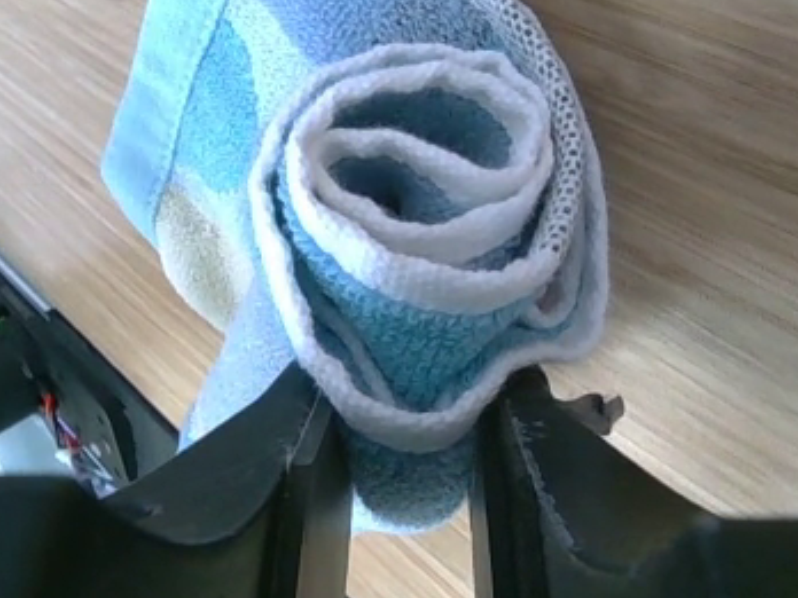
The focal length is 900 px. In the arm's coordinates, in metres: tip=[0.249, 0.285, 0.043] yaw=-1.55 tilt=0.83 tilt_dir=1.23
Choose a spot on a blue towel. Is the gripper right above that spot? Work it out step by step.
Blue towel: pixel (384, 179)
Going straight down, the gripper lands at: (532, 269)
Error right in the picture ≈ 0.002 m
Error up in the picture ≈ 0.036 m
Picture right, in the arm's axes = (cos(yaw), sin(yaw)) = (cos(-1.55), sin(-1.55)) = (0.021, -1.000)
Picture up, in the arm's axes = (-sin(yaw), cos(yaw)) = (1.000, 0.021)
Move = error right × picture right + error up × picture up = 0.002 × (0.021, -1.000) + 0.036 × (1.000, 0.021) = (0.036, -0.001) m
Goal = tip + move = (0.249, 0.285) + (0.036, -0.001) = (0.285, 0.284) m
Length of the move = √(0.036² + (-0.001)²) = 0.036 m
Lined up (within 0.02 m)? 0.036 ≥ 0.02, so no
